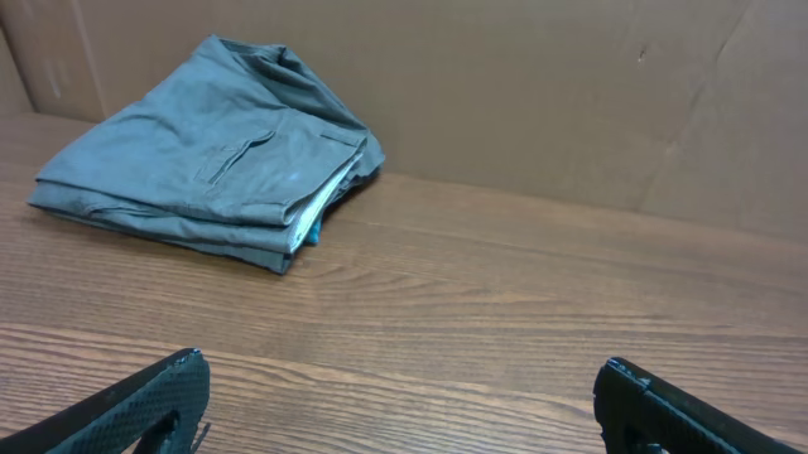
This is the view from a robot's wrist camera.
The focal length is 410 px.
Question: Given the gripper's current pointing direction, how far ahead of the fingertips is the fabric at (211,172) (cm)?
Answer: Roughly 31.1 centimeters

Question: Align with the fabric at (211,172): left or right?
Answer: Left

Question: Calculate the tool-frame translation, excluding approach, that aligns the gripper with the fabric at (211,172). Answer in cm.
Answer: 19.0 centimeters to the left, 5.4 centimeters down

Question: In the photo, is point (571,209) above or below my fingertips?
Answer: Above

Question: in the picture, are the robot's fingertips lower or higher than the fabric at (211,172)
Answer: Lower

